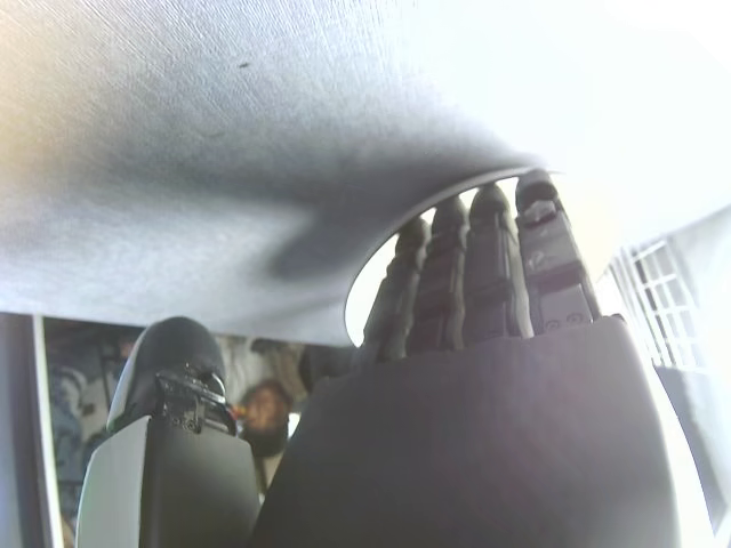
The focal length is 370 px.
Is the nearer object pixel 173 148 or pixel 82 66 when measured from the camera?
pixel 82 66

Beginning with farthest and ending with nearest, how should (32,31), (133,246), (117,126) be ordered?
1. (133,246)
2. (117,126)
3. (32,31)

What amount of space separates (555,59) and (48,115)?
0.15m

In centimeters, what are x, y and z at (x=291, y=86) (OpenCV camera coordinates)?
(-2.8, -5.7, 10.5)

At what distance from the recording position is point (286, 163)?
140 millimetres

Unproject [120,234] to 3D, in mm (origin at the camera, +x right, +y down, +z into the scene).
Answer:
(-114, -24, 158)

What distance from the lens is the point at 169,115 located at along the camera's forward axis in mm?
103

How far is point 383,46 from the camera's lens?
0.326 feet

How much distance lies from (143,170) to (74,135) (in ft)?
0.07

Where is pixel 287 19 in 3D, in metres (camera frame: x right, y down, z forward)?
(-0.024, -0.062, 0.085)

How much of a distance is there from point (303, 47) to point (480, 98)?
66mm

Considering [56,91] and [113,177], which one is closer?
[56,91]

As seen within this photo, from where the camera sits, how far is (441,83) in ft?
0.39

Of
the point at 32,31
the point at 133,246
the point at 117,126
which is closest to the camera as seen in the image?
the point at 32,31

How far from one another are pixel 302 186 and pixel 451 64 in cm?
7.6

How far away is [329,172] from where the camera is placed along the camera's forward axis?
15.4cm

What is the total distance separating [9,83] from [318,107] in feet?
0.24

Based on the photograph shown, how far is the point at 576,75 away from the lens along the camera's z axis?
132mm

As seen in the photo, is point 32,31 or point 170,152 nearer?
point 32,31

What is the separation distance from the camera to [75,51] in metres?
0.08

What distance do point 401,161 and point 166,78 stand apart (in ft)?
0.30

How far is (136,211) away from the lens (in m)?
0.14

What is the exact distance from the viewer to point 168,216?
154mm
